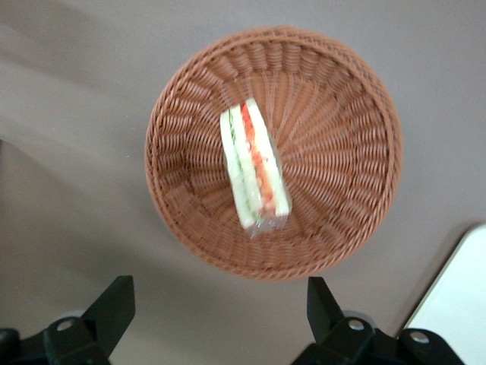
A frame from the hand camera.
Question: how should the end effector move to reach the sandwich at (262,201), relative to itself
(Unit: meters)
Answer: 0.029 m to the right / 0.019 m up / 0.118 m forward.

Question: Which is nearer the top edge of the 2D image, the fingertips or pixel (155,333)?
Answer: The fingertips.

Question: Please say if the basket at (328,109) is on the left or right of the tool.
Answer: Right.

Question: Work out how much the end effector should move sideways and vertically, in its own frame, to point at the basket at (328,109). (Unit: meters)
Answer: 0.116 m to the right / 0.112 m up.

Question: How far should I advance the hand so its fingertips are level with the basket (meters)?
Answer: ~0.218 m.

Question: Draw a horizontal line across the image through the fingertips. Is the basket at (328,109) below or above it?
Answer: Above.

